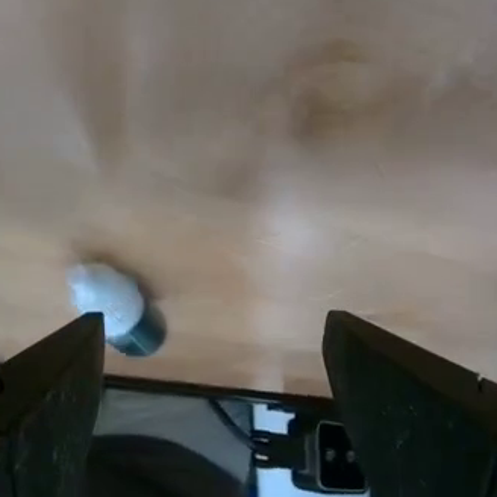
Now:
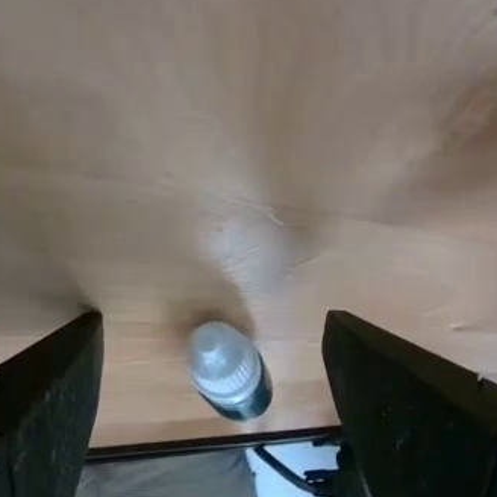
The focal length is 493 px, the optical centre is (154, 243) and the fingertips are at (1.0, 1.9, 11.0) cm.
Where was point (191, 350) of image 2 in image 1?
[75, 280]
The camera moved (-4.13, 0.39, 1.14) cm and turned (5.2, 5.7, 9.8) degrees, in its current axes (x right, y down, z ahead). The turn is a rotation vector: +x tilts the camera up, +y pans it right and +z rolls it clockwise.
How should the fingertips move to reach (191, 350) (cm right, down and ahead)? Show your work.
In image 1: (75, 280)
Lens distortion: small
With the camera's turn undone = (75, 280) rotated by (-5.2, -5.7, -9.8) degrees = (34, 344)
Parallax in x = 34 - 191 = -157 px
Pixels from centre = 34 - 154 = -120 px
Depth = (focal length * move right - pixels from centre * move ahead) / parallax = (493 * (-4.13) - (-120) * 1.14) / (-157) = (-2036.09 - (-136.8)) / (-157) = -1899.29 / (-157) = 12.1 cm
Right of the camera = (x - centre x) * depth / focal length = (191 - 154) * 12.1 / 493 = 0.9 cm
Down from the camera = (y - centre y) * depth / focal length = (350 - 243) * 12.1 / 493 = 2.6 cm
From the fingertips = (right, down, depth) - fingertips = (0.9, 2.6, 12.1) - (1.0, 1.9, 11.0) = (-0.1, 0.7, 1.1) cm
Between the fingers? maybe
